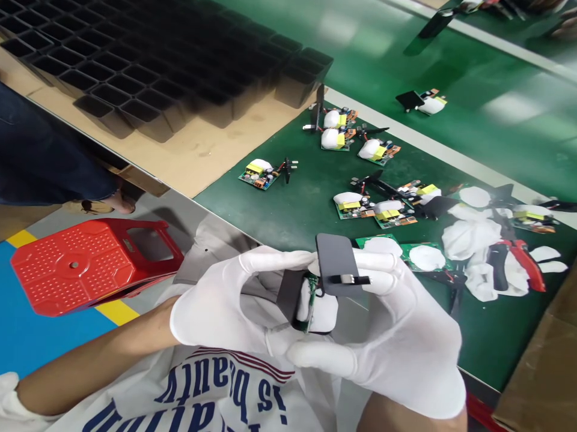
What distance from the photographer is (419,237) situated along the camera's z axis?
0.361m

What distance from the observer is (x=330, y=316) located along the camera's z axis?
0.492ft

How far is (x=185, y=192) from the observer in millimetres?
277

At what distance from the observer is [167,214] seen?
38.21 inches

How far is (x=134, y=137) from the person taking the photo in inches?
10.91

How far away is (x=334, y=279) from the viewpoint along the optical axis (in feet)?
0.450

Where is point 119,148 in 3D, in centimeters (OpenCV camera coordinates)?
(-26.7, -14.3, 26.8)

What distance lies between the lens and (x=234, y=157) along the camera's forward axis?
0.310m

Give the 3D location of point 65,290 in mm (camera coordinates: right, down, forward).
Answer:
(-591, 267, 427)

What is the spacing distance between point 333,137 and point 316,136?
3.2 centimetres

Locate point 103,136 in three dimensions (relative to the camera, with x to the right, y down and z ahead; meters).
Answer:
(-0.297, -0.172, 0.266)

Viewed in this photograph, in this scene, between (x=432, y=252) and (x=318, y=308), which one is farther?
(x=432, y=252)

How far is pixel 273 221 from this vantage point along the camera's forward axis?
0.303m

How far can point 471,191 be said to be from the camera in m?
0.379

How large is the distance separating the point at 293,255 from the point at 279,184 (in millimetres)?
196

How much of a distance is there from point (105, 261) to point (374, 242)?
651 millimetres

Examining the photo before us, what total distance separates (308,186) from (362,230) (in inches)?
4.75

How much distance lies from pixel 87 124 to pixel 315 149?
1.264 feet

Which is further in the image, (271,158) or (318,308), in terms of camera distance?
(271,158)

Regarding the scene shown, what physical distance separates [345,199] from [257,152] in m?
0.169
